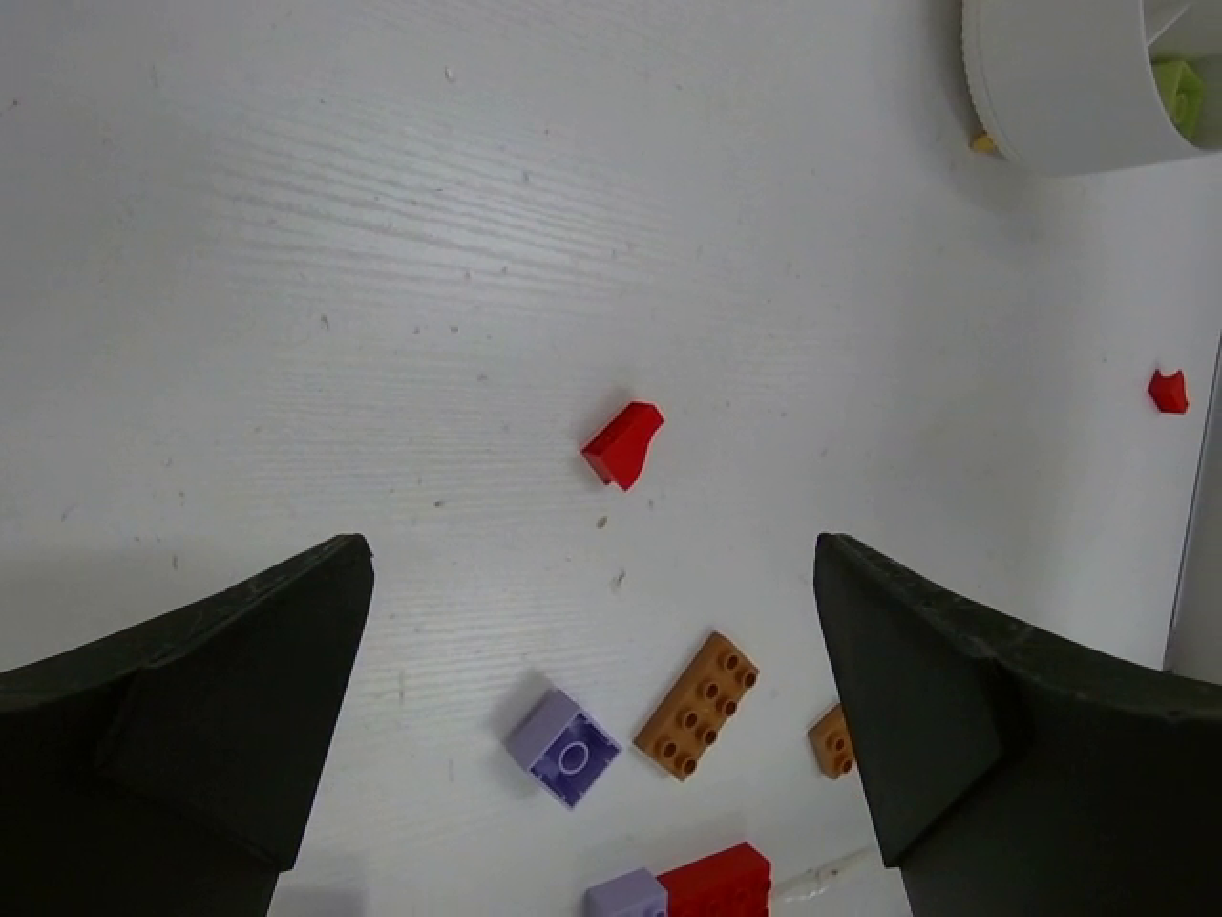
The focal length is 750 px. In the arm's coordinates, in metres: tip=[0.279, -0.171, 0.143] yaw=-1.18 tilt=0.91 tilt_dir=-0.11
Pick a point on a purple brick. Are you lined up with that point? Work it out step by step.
Purple brick: at (558, 744)
Where the gripper would land, going straight down: (402, 477)
Error right in the picture ≈ 0.053 m
Error up in the picture ≈ -0.108 m
Picture right, in the arm's axes = (cos(yaw), sin(yaw)) = (cos(-1.18), sin(-1.18)) = (0.381, -0.925)
Picture up, in the arm's axes = (-sin(yaw), cos(yaw)) = (0.925, 0.381)
Move = error right × picture right + error up × picture up = 0.053 × (0.381, -0.925) + (-0.108) × (0.925, 0.381) = (-0.080, -0.090) m
Target = tip + move = (0.279, -0.171) + (-0.080, -0.090) = (0.199, -0.261) m
Length of the move = √((-0.080)² + (-0.090)²) = 0.120 m
Lined up (within 0.02 m)? 0.120 ≥ 0.02, so no
